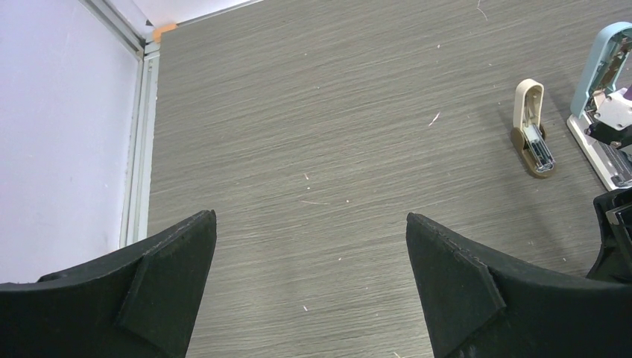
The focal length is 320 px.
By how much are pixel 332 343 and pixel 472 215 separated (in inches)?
8.46

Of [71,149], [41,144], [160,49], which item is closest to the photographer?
[41,144]

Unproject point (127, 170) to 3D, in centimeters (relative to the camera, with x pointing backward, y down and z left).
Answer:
(-55.4, -1.9, 32.7)

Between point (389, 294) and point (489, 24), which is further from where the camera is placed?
point (489, 24)

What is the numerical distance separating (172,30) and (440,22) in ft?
1.583

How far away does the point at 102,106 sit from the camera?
55.3 cm

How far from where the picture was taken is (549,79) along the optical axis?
40.7cm

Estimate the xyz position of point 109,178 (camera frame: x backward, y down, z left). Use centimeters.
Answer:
(-53.4, -0.4, 34.4)

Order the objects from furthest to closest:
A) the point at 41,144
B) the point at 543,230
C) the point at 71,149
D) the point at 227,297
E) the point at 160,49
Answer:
1. the point at 160,49
2. the point at 71,149
3. the point at 41,144
4. the point at 227,297
5. the point at 543,230

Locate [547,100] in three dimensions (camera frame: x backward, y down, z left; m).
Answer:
(-0.398, -0.101, -0.290)

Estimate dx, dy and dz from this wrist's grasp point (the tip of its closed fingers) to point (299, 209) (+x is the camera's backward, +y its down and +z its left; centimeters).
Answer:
(-27.0, 2.0, 1.8)

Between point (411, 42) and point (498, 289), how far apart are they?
47.3 cm

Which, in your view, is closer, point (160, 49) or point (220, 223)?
point (220, 223)

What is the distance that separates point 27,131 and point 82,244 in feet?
0.549

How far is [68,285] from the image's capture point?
0.213 ft

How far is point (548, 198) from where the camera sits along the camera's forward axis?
35.7 cm

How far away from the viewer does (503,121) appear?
0.402m

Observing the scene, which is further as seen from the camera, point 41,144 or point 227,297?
point 41,144

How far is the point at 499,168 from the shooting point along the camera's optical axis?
1.250 ft

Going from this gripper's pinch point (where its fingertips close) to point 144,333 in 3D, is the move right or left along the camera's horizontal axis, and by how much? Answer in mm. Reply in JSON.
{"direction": "left", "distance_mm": 45}

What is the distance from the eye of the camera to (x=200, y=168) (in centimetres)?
48.0

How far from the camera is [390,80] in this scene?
460 mm

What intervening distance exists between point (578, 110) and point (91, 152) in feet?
2.207

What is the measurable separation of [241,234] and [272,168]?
0.100m

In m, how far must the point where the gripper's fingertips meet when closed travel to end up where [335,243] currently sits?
0.252

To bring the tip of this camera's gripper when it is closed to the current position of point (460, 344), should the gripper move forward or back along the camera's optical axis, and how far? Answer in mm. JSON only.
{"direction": "back", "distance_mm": 54}

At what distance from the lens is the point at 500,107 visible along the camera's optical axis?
409 mm
